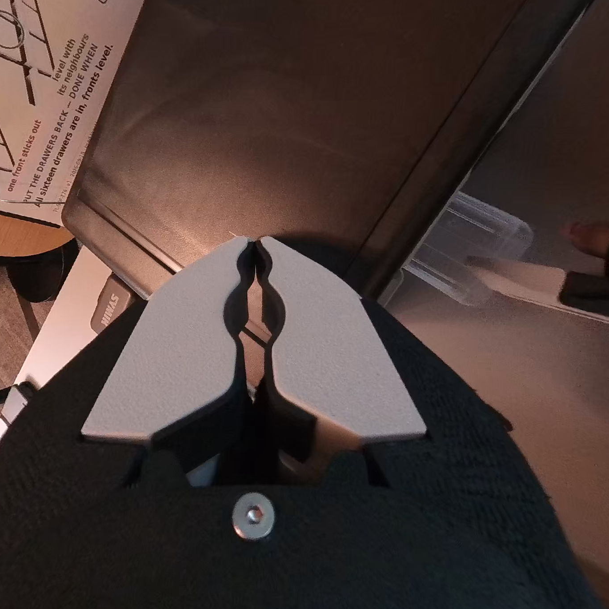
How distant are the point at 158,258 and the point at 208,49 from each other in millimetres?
94

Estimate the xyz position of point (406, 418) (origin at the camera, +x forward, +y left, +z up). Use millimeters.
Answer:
(72, -18, -20)

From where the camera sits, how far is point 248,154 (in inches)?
5.48

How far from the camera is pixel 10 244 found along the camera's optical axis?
225 mm

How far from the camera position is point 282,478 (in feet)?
1.062

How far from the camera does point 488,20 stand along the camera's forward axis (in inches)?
4.37

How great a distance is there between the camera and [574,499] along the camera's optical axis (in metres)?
0.328

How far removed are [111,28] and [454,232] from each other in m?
0.237

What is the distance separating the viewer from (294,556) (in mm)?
49

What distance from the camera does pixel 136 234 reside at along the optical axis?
16.2cm

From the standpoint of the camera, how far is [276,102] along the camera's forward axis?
13.3 centimetres

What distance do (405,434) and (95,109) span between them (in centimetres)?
24.8

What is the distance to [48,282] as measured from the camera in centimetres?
133.2

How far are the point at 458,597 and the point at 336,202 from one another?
111mm

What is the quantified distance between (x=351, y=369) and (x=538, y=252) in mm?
291

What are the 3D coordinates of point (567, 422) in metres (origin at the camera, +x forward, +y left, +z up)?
(0.321, -0.200, -0.087)

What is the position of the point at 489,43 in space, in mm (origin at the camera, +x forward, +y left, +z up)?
(112, -56, 82)

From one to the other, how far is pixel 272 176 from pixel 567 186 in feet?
0.872
